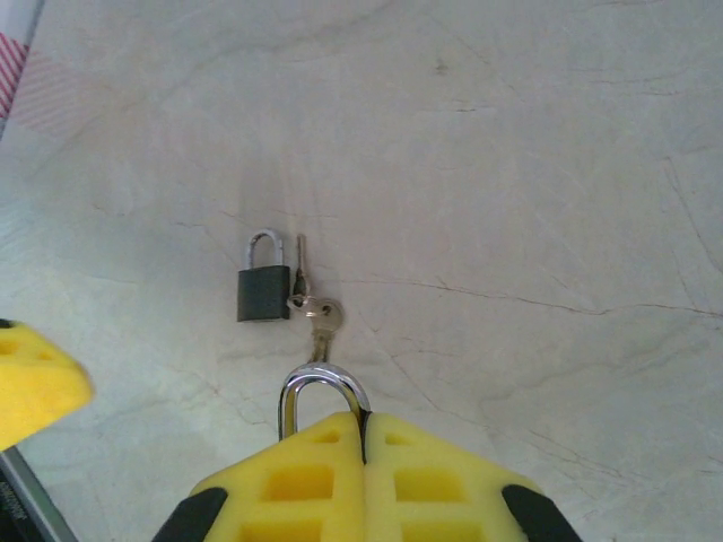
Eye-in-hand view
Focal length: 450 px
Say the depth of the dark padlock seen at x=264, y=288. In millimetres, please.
About 230 millimetres.

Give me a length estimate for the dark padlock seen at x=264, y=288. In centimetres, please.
Looks like 5.1 centimetres.

